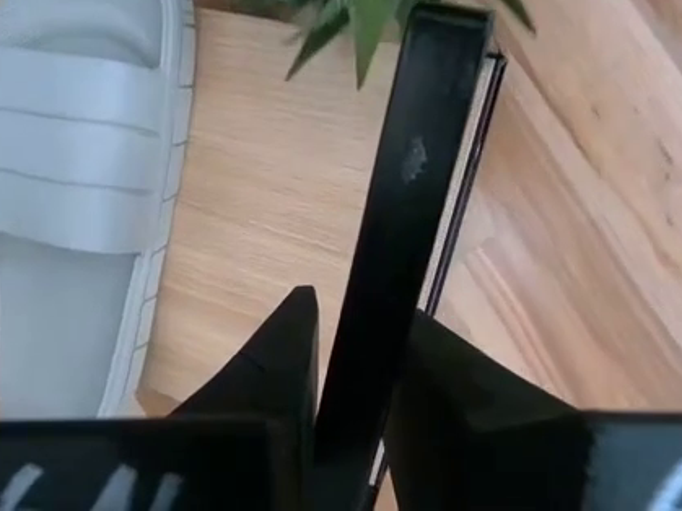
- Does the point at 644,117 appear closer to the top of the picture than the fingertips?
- yes
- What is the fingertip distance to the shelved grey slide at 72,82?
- 0.153 metres
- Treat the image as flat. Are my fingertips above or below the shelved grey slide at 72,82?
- below
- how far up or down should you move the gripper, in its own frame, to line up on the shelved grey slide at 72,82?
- up: 0.034 metres
